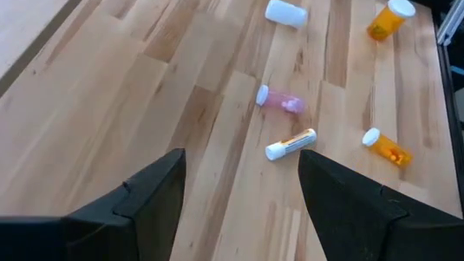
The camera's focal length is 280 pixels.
[request] If a scanner read the photo column by column starting from the left, which would it reach first: the white bottle at column 283, row 12 or the orange bottle at column 398, row 10?
1. the white bottle
2. the orange bottle
[reply] 1
[request] If this photo were mirrored horizontally, which would appear on the left, the orange bottle at column 398, row 10 or the pink bottle at column 271, row 98?
1. the orange bottle
2. the pink bottle
[reply] 1
[request] If the items were listed from top to bottom as they appear in the image, would the orange bottle at column 398, row 10 come before the pink bottle at column 271, row 98?
1. no
2. yes
[reply] 2
[request] Treated as a south-up map, would the orange bottle at column 398, row 10 lie to the north of the pink bottle at column 271, row 98?
1. yes
2. no
[reply] 2
